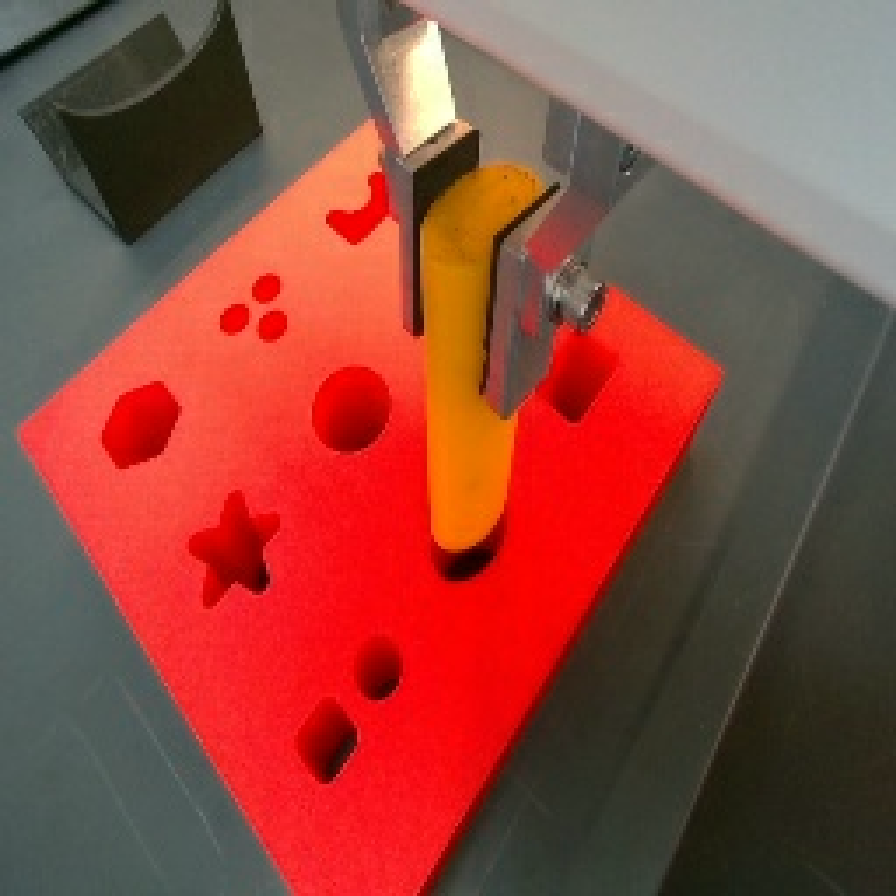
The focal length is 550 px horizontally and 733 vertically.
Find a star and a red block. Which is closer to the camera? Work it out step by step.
Star: pixel (236, 547), depth: about 23.5 cm
Red block: pixel (271, 561), depth: about 21.3 cm
Comparison: 21.3 < 23.5
Closer: red block
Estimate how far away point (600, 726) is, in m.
0.23
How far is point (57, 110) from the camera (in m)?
0.31
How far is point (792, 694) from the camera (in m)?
0.21
